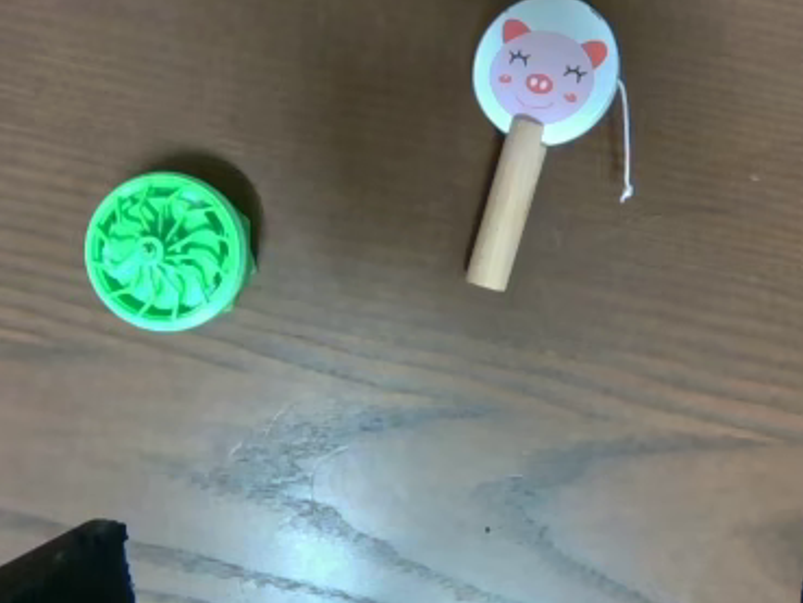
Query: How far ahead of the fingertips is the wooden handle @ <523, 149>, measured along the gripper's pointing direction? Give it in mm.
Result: 168
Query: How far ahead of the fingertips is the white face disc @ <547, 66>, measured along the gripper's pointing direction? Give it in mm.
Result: 180
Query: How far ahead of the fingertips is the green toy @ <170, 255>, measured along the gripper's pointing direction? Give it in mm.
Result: 141
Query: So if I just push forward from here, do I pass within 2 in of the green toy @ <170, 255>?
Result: No.
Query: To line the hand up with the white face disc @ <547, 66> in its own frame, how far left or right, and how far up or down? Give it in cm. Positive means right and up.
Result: 3.0, 4.1
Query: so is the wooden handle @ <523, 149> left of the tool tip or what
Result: No.
